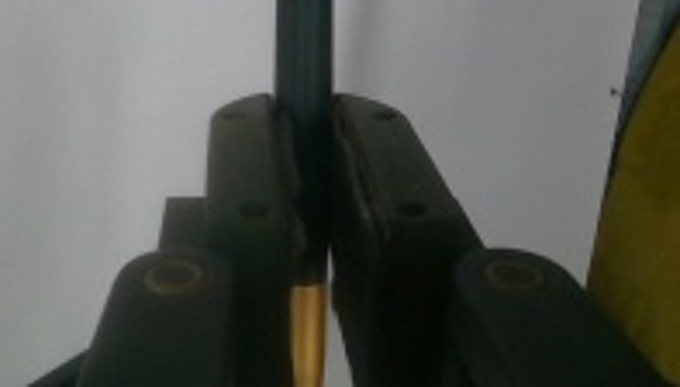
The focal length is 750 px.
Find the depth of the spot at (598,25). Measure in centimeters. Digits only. 19.8
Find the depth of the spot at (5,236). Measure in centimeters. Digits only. 17.2
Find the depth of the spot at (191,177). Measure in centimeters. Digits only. 18.0
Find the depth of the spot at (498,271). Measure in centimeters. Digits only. 7.3
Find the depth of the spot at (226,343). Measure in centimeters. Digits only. 6.2
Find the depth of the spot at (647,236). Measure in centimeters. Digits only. 26.3
